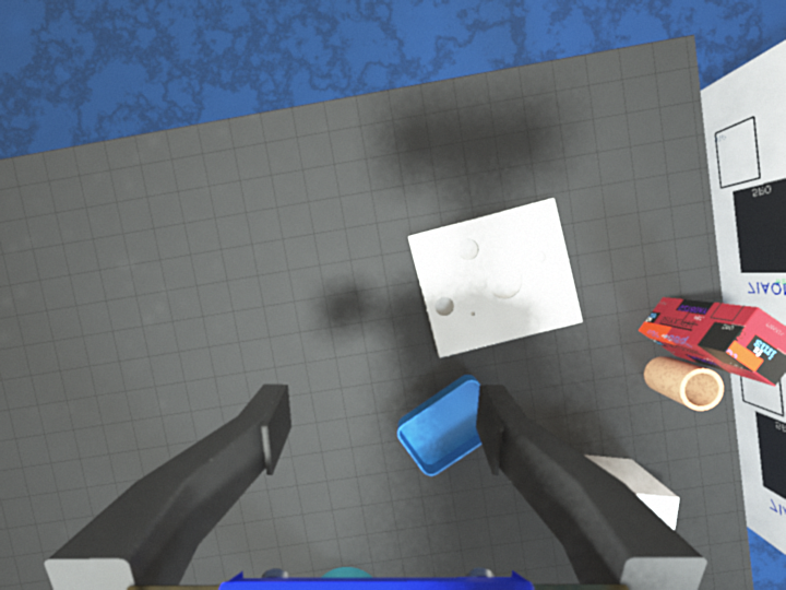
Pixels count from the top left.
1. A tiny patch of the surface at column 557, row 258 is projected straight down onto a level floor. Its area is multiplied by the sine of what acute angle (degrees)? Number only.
90
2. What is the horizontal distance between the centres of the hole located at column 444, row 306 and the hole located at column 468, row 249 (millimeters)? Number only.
69
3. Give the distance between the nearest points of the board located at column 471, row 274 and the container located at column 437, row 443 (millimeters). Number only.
29
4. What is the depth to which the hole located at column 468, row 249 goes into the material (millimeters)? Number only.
6
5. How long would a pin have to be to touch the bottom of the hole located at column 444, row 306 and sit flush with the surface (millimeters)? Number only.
7
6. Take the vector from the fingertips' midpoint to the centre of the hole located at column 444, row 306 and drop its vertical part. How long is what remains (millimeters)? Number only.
57
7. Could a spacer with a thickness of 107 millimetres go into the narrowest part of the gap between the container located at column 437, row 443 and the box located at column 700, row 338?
Yes
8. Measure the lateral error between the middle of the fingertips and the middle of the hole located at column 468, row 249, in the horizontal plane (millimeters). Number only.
109
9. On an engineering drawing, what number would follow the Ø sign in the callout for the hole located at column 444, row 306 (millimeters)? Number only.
22
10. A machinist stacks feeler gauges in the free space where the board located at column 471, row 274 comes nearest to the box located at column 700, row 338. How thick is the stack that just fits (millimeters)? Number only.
68
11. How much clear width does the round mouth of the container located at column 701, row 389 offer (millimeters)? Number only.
35
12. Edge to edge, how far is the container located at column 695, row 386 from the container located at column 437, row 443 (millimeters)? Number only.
171
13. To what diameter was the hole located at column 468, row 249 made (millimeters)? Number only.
24
